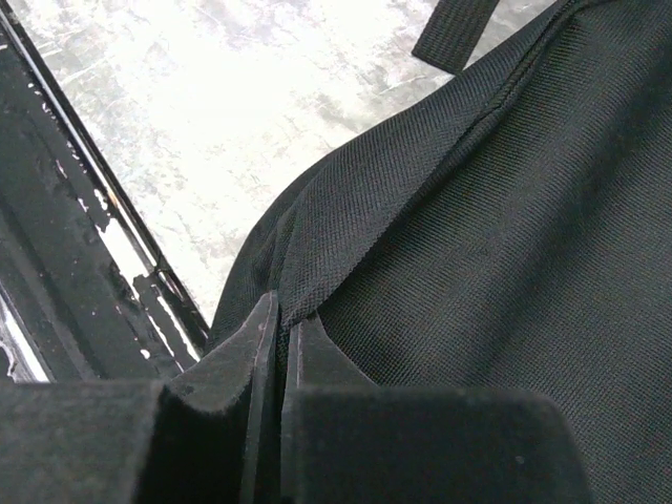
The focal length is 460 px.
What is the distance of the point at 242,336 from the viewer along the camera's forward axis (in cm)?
10.5

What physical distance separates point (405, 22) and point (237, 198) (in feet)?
0.385

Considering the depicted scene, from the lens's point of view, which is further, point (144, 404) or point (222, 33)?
point (222, 33)

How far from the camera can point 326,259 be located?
143mm

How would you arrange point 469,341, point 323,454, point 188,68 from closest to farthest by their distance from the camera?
1. point 323,454
2. point 469,341
3. point 188,68

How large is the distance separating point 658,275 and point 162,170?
219mm

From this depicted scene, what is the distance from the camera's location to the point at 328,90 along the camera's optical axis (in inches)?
8.48

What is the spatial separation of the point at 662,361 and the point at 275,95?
19.8 centimetres

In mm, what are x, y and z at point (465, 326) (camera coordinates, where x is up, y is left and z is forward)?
(-28, -49, 177)

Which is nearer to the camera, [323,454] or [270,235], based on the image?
[323,454]

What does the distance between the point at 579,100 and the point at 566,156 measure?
0.024m

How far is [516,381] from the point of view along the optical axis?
18.2 centimetres

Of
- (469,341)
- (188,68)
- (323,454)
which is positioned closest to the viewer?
(323,454)

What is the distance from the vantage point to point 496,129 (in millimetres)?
182

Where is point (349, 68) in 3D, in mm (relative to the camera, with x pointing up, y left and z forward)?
(87, -6, 217)

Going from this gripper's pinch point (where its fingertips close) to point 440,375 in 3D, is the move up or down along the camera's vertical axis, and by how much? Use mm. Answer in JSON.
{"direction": "down", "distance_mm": 28}

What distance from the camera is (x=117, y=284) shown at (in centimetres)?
20.2

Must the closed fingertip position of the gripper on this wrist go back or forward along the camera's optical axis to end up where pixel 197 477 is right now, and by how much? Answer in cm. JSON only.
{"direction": "back", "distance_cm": 10.6}

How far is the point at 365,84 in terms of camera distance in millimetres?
216

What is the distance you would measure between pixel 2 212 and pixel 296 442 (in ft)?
0.759

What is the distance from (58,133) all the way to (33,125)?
13mm

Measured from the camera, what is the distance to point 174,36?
21.6cm

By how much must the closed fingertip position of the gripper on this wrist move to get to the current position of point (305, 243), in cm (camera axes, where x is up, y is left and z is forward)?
(2.1, -0.6, -0.1)

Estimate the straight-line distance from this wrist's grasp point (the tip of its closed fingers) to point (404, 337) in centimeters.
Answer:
5.2

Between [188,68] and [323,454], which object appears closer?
[323,454]

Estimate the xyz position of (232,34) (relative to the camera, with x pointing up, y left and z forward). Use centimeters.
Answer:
(10.6, 5.0, 21.7)

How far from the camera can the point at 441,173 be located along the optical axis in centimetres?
17.6
